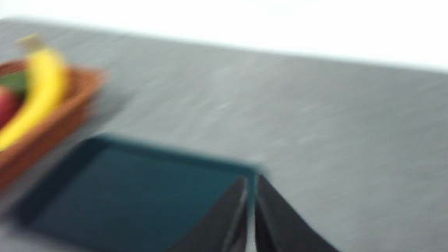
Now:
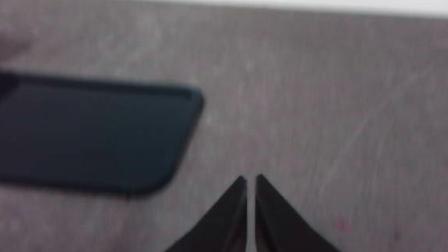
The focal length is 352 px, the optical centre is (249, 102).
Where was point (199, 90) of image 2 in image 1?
[263, 165]
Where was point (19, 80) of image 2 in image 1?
[120, 142]
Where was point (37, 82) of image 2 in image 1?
[133, 145]
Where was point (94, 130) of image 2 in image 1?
[179, 202]
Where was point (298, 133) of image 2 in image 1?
[348, 221]
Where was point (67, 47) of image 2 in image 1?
[155, 105]
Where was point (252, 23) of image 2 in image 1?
[313, 81]
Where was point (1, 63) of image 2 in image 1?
[104, 121]
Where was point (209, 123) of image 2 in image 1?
hidden
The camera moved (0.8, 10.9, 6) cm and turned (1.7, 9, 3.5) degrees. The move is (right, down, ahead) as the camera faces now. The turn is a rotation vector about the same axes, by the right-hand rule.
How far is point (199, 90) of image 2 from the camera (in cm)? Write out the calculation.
Match in image 1: (263, 165)
Lens distortion: small
Without the rotation = (263, 165) rotated by (-1.7, -9, -3.5) degrees = (212, 177)
Parallax in y = 177 − 90 = 87 px
Pixels from centre = 177 − 102 = 75 px
Depth = (focal length × move down − pixels from centre × move ahead) ÷ parallax = (352 × 10.9 − 75 × 6) ÷ 87 = (3836.8 − 450) ÷ 87 = 3386.8 ÷ 87 = 38.9 cm
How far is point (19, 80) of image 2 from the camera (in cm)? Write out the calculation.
Match in image 1: (120, 142)
Lens distortion: small
Without the rotation = (120, 142) rotated by (-1.7, -9, -3.5) degrees = (55, 166)
Parallax in y = 166 − 80 = 86 px
Pixels from centre = 166 − 102 = 64 px
Depth = (focal length × move down − pixels from centre × move ahead) ÷ parallax = (352 × 10.9 − 64 × 6) ÷ 86 = (3836.8 − 384) ÷ 86 = 3452.8 ÷ 86 = 40.1 cm
